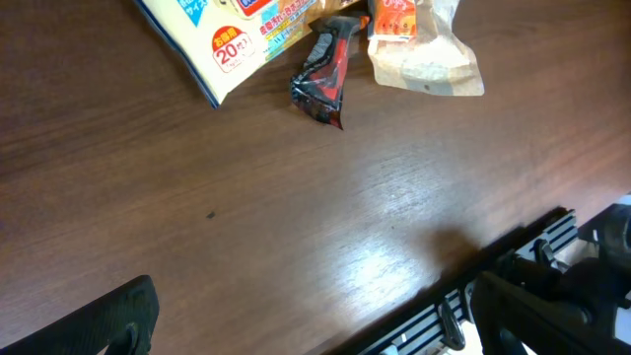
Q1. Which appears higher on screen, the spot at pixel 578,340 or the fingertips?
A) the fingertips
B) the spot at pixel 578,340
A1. A

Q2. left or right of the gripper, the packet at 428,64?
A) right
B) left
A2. A

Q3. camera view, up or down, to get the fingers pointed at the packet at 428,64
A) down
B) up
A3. B

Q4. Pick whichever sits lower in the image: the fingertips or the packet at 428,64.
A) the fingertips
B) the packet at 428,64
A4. A

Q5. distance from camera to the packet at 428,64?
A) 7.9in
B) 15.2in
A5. B

